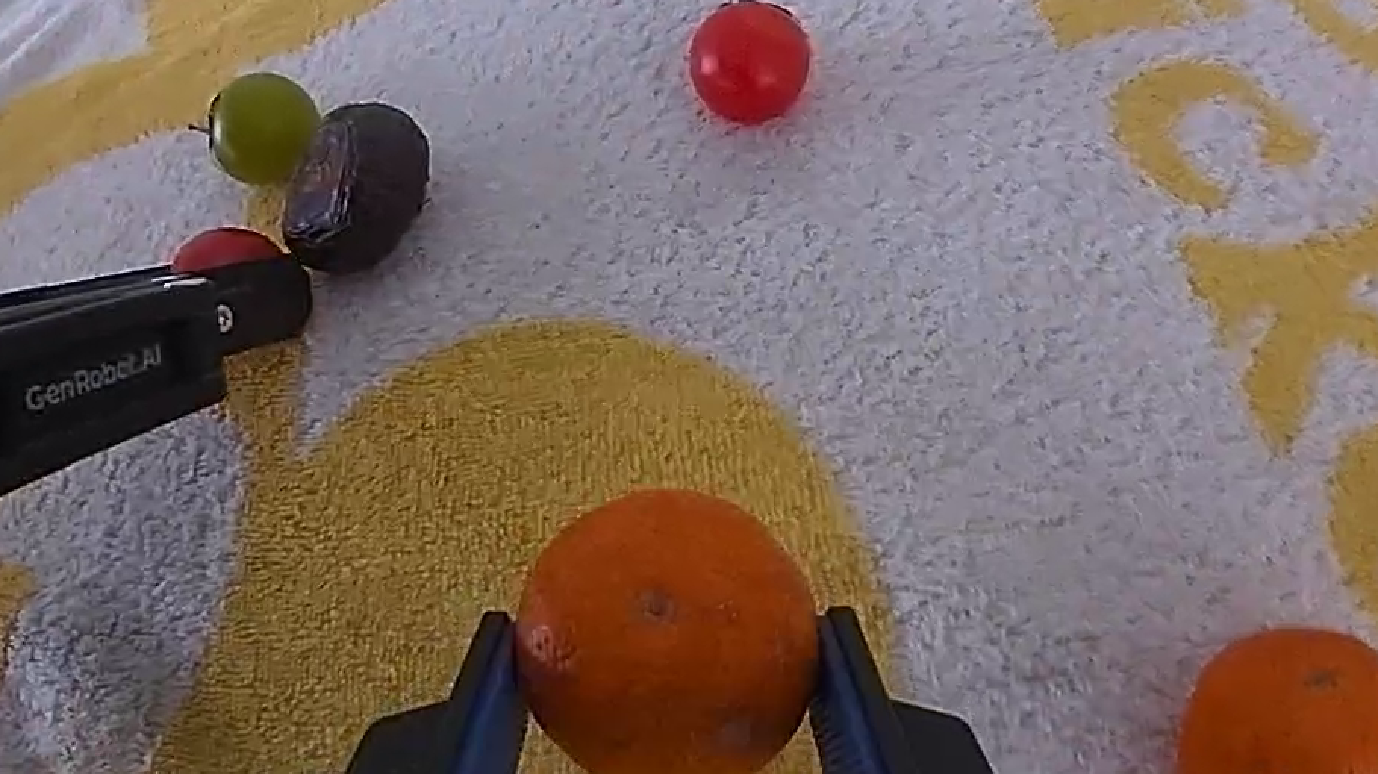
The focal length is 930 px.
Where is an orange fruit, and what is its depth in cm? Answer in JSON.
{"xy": [664, 618], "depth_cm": 10.2}
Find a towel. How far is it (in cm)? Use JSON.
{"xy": [1227, 235], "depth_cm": 16.1}
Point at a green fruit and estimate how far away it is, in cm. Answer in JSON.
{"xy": [261, 126], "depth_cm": 21.3}
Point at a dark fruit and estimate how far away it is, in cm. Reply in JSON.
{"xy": [353, 202], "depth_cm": 18.7}
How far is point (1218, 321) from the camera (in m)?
0.154
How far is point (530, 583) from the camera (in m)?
0.110
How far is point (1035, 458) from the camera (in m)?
0.152
